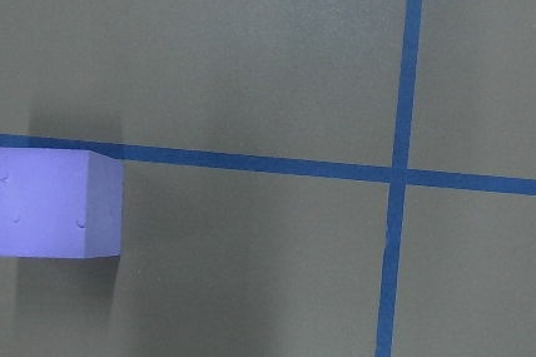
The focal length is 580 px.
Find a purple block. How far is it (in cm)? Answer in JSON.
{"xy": [49, 202], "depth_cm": 31.9}
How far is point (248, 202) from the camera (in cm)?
37.6
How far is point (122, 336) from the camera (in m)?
0.37
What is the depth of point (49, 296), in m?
0.38
